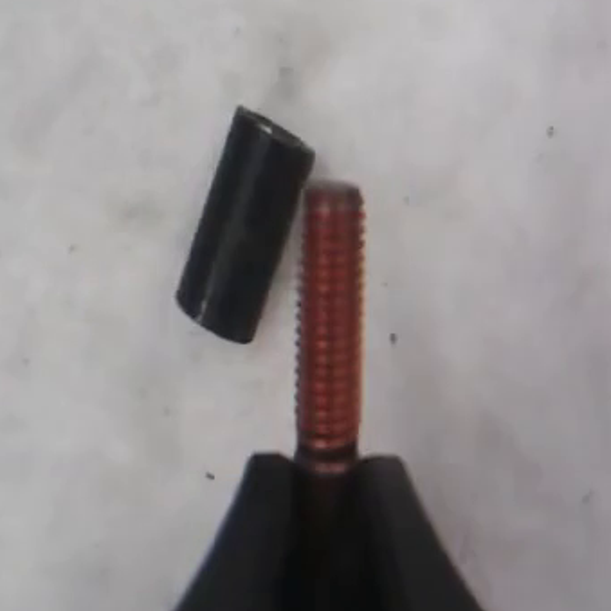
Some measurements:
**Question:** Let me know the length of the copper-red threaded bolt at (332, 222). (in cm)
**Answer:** Approximately 3.6 cm.

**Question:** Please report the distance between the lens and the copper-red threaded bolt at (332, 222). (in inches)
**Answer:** Approximately 4.3 in.

